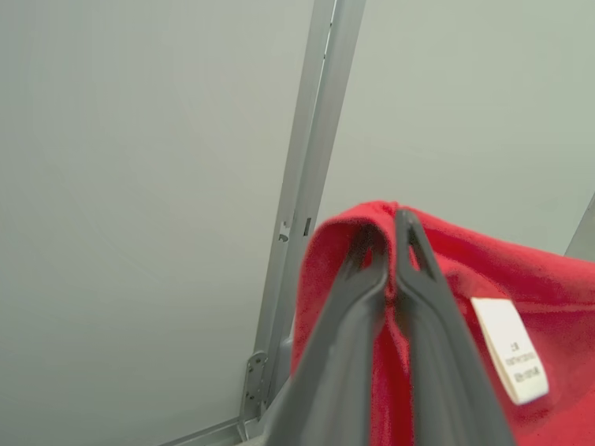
Based on this photo, what's the distance between point column 450, row 128 and the metal strip at pixel column 317, row 128, in centimeters? A rough figure will do. Spell it out.

twenty-eight centimetres

Report the depth value at the metal strip at pixel column 317, row 128. Measure in centimeters. A rough figure will do. Spell it out.

fifty-nine centimetres

What is the distance between the camera and point column 449, row 206, in centimeters? A rough figure will do. Spell it out.

eighty centimetres

Is point column 113, row 293 more in the foreground than point column 450, row 128? True or false?

true

Need depth of point column 159, row 181 from the camera. Measure in centimeters. A rough figure will do. Spell it out.

fifty-two centimetres

Compute the depth of point column 74, row 59 in camera coordinates. Measure in centimeters. A rough figure will do. Spell it out.

forty-three centimetres

What's the depth of point column 450, row 330 in this frame, in centimeters? A rough figure will do. Spell it out.

seven centimetres

Give me the depth of point column 322, row 34. Measure in centimeters. A rough figure will do. Spell it out.

fifty-two centimetres

